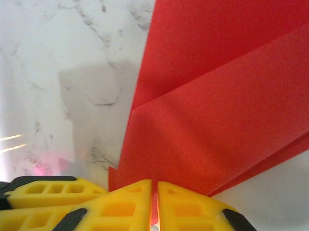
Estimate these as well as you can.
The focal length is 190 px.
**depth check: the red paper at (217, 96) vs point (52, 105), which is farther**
point (52, 105)

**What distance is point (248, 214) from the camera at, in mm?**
73 mm

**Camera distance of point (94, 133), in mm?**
122 mm

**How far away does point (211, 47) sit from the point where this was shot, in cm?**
6.5 cm

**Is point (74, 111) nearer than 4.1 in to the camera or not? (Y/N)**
N

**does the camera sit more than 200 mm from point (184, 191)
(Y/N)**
N

